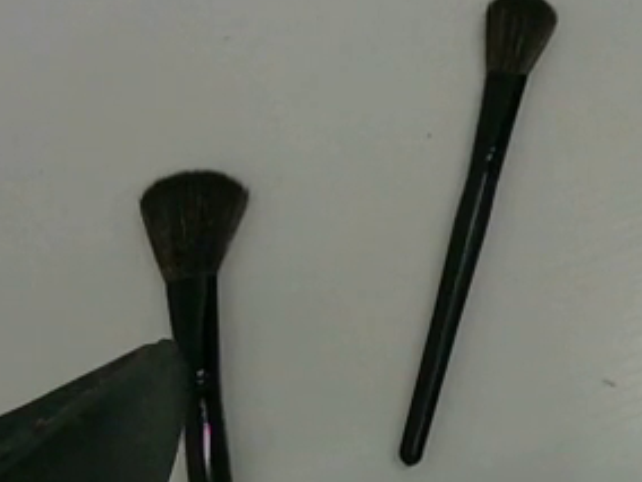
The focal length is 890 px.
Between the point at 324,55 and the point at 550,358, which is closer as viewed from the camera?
the point at 550,358

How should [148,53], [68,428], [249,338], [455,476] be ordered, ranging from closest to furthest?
[68,428] → [455,476] → [249,338] → [148,53]

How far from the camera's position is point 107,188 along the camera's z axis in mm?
349

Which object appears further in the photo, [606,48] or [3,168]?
[3,168]

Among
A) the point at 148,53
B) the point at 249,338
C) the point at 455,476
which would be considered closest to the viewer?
the point at 455,476

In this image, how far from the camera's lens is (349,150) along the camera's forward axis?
32.8cm

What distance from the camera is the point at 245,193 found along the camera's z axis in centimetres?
33.2

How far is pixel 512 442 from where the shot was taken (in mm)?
289

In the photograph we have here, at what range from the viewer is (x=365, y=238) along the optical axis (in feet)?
1.044

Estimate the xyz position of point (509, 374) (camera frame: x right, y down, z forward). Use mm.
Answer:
(64, 45, 294)

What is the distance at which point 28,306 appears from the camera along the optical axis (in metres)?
0.346

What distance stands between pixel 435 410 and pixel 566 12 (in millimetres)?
152

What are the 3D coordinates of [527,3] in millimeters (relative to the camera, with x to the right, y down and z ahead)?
(74, -86, 313)

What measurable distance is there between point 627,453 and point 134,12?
249mm

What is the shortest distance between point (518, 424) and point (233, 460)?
0.099 metres

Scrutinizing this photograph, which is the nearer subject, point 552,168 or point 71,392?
point 71,392

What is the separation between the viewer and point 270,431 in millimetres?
312

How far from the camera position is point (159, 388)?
14.6 cm

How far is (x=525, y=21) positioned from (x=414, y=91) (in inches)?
1.87

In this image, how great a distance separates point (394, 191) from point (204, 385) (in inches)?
3.71

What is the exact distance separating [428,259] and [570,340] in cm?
5.7

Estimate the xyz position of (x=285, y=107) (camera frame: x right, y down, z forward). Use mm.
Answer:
(-12, -50, 338)

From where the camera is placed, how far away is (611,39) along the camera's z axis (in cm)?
31.1
